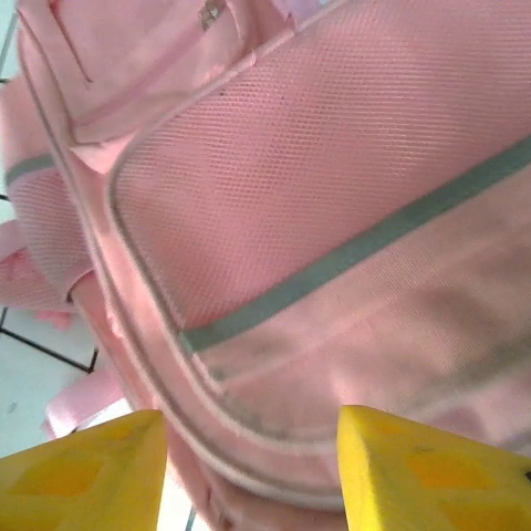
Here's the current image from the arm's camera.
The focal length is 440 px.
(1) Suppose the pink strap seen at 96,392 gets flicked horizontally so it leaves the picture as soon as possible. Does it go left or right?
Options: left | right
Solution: left
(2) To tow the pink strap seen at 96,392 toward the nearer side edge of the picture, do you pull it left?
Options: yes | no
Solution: yes
